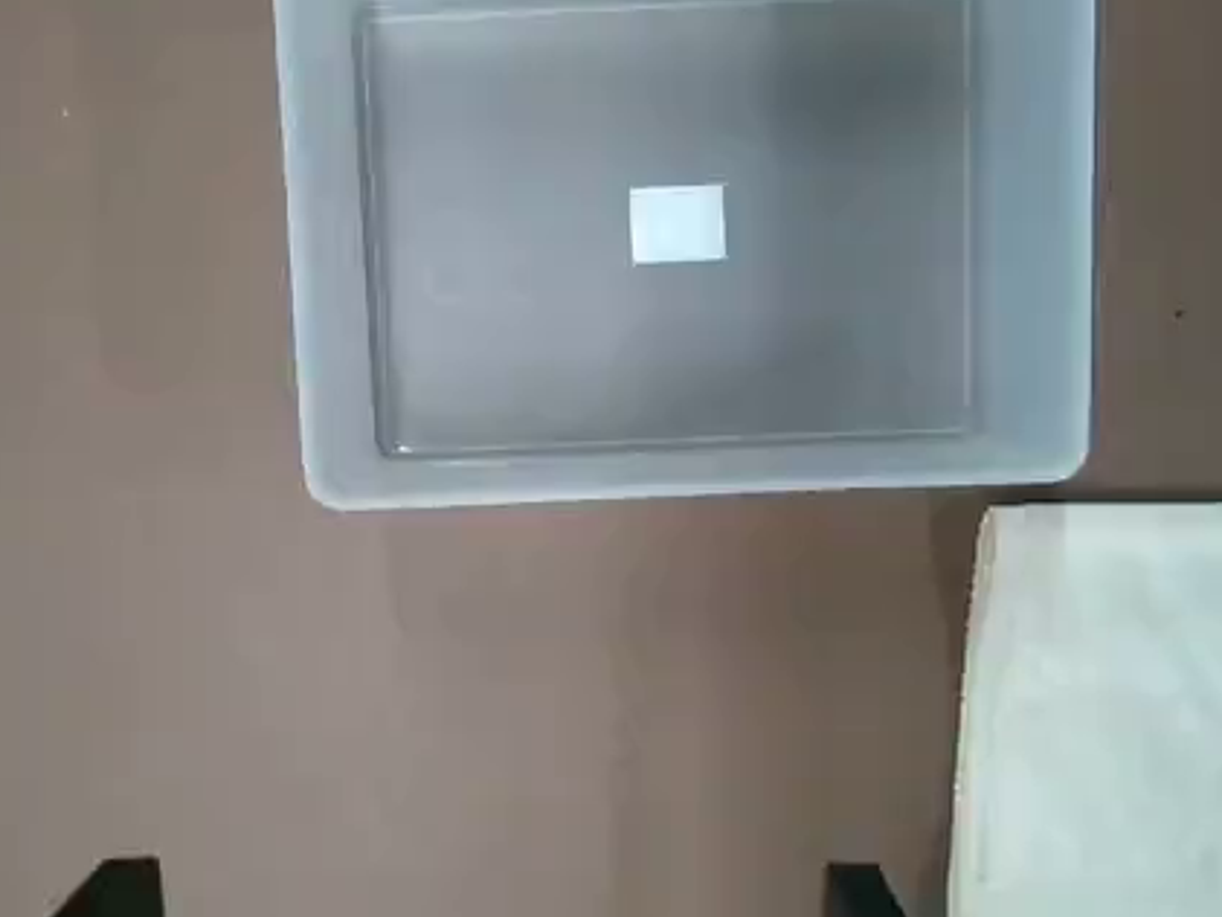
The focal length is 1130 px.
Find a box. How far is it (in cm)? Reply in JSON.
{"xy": [326, 210], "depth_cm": 49.2}
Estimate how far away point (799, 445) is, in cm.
54.7
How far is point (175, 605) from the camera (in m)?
0.581
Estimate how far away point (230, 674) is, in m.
0.585
